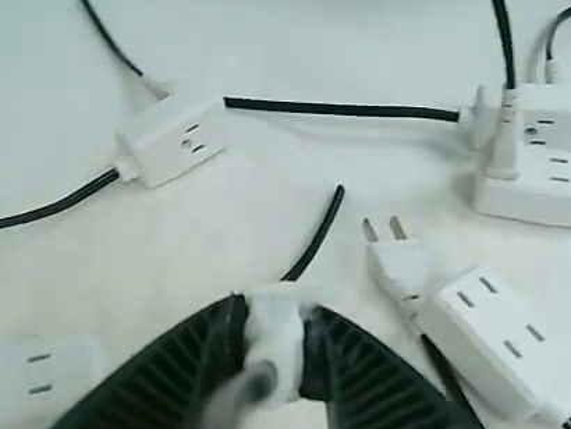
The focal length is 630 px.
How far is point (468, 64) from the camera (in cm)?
34.7
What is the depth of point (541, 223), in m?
0.27
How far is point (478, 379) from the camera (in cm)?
20.4
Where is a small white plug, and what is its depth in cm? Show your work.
Position in the image: (180, 133)
Edge pixels: (117, 168), (223, 106)
Apparent size = sqrt((223 - 117)**2 + (168 - 106)**2) = 123 px
True size ~ 5.4 cm
Distance from the camera = focal length * true size / apparent size = 630 * 5.4 / 123 = 27.7 cm
